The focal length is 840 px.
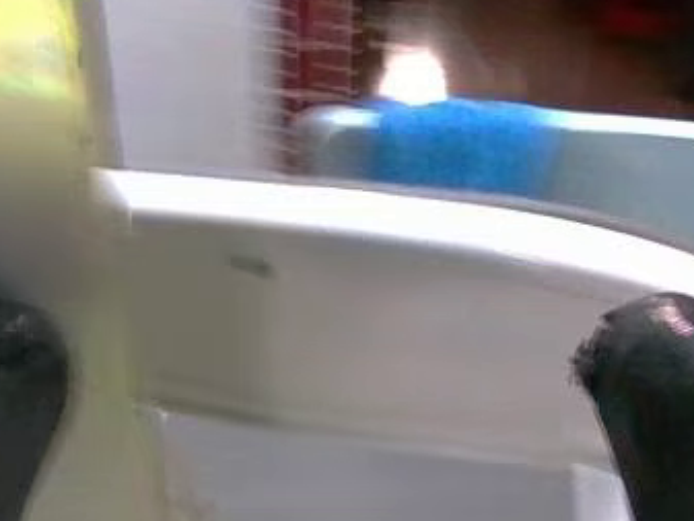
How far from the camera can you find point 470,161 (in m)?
0.66

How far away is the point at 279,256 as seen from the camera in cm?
28.4

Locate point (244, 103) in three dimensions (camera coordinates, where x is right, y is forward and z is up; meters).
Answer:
(-0.108, 0.857, 0.162)

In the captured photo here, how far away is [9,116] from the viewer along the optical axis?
0.312 feet

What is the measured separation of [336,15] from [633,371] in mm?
782

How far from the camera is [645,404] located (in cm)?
9.2

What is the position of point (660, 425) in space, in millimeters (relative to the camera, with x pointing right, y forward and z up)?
(32, 89, -17)

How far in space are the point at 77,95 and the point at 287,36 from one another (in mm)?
743

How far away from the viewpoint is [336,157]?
2.277ft

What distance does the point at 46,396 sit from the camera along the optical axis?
0.286 feet

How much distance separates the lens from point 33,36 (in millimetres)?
97

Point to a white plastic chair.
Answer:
(431, 400)

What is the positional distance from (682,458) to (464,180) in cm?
59.3

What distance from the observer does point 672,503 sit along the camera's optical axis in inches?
3.41
